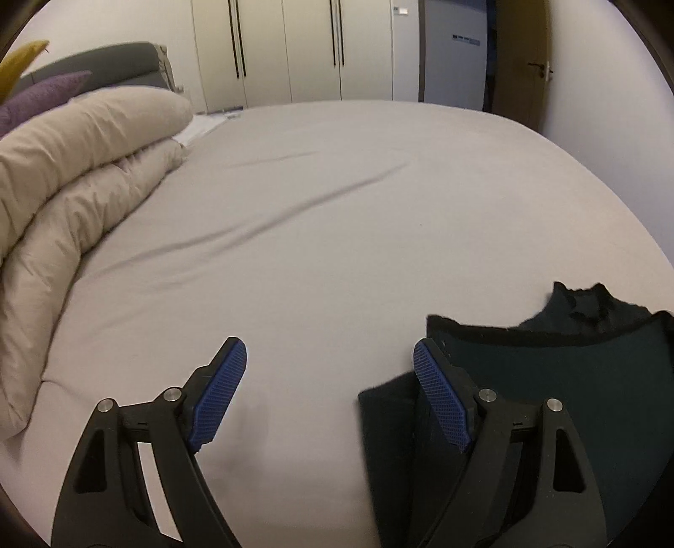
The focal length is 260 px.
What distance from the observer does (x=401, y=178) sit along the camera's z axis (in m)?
0.41

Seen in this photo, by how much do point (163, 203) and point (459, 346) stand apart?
21.57 inches

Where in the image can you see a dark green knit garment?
(569, 380)

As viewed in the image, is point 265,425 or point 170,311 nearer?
point 265,425

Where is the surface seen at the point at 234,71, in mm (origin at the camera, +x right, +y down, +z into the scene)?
(-852, -1746, 1641)

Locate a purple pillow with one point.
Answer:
[38, 101]

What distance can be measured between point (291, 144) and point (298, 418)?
1.953ft

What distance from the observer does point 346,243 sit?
0.30m

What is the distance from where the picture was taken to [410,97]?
2.04m

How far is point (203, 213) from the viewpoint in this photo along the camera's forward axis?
38.2cm

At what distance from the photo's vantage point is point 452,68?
2.16 metres

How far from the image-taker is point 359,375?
0.19 m

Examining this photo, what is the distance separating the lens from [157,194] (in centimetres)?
47.5

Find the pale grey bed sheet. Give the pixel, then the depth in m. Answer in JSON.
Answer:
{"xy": [337, 211], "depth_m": 0.348}

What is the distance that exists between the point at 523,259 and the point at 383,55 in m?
2.16

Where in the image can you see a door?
(522, 59)

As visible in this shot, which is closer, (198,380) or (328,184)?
(198,380)

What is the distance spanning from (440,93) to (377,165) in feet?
9.74

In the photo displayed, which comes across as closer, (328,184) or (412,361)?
(412,361)

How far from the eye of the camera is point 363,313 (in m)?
0.23

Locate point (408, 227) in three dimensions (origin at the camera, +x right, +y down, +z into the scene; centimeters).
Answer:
(9.5, -5.6, 31.3)

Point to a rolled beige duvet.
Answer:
(76, 190)
